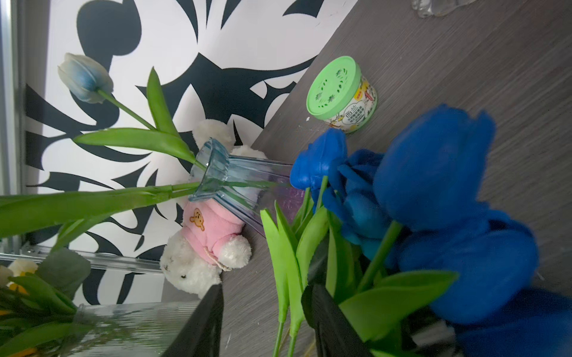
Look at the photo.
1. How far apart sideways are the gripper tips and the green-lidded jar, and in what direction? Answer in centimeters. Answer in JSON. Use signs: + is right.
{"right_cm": 6.7}
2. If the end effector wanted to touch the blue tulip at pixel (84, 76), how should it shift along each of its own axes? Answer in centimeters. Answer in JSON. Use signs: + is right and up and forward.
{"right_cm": -18.0, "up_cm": 8.6, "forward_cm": 14.2}
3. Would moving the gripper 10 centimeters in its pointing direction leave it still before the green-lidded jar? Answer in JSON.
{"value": true}
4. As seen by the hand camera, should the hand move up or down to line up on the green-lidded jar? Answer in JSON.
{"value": "up"}
